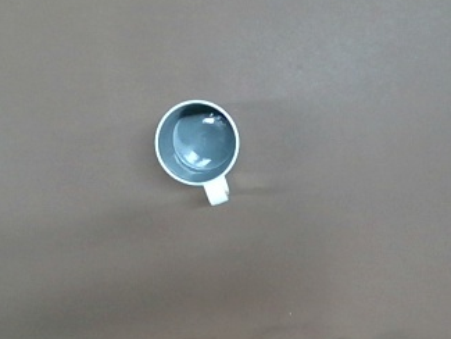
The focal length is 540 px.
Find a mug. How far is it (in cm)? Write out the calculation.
Pixel: (196, 135)
Endpoints: (155, 141), (235, 158)
Size in pixels = sqrt((235 - 155)**2 + (158 - 141)**2) = 82 px
Real size ~ 8.9 cm
Distance from the camera = focal length * real size / size in pixels = 540 * 8.9 / 82 = 58.6 cm
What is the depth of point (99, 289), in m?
0.65
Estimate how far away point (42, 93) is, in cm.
61.3
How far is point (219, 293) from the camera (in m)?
0.65
